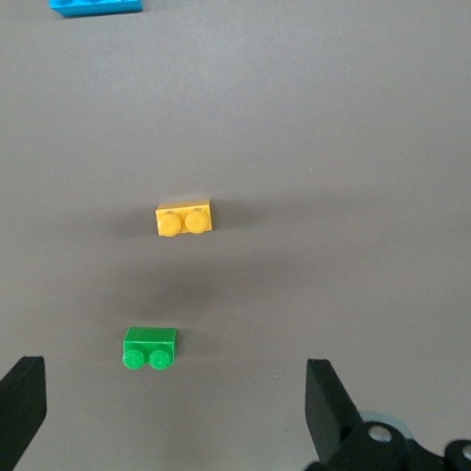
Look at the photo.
Considering the gripper fingers open to 5 centimeters, is the green brick seen at (148, 349) narrow enough to fit between them?
(A) Yes
(B) No
B
With respect to the green brick seen at (148, 349), what is the relative position of the block seen at (182, 220) along the camera's left/right, up/down and forward/back axes?
(A) 4.4 centimeters right, then 16.0 centimeters up, then 2.6 centimeters back
(B) 4.4 centimeters left, then 16.0 centimeters down, then 2.6 centimeters back
(C) 4.4 centimeters right, then 16.0 centimeters down, then 2.6 centimeters back
(D) 4.4 centimeters left, then 16.0 centimeters up, then 2.6 centimeters back
A
